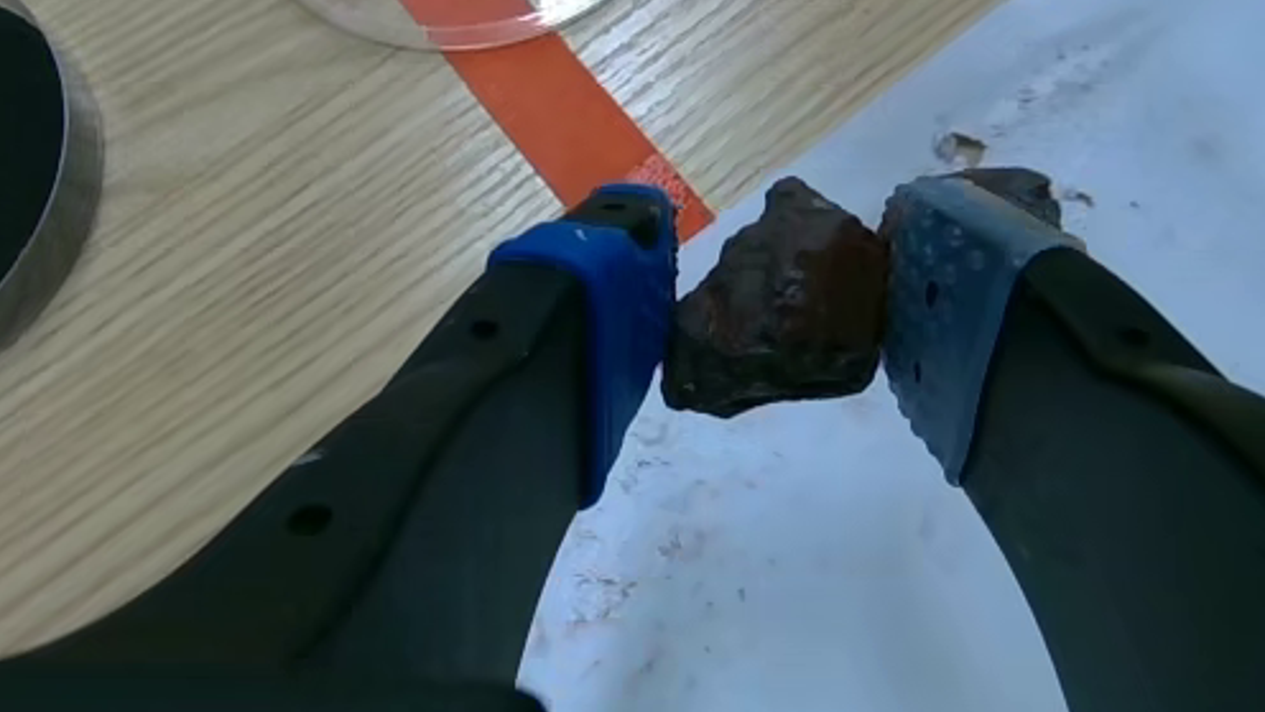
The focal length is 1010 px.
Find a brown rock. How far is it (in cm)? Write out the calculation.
Location: (784, 322)
Opposite edges: (764, 402), (803, 186)
Apparent size = sqrt((803 - 764)**2 + (402 - 186)**2) = 219 px
Actual size ~ 2.9 cm
Distance = focal length * actual size / apparent size = 1010 * 2.9 / 219 = 13.4 cm
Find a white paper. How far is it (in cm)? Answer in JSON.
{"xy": [784, 629], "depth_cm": 15.6}
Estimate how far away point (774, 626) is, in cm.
15.6
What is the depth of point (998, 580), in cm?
15.9
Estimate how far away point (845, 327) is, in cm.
12.7
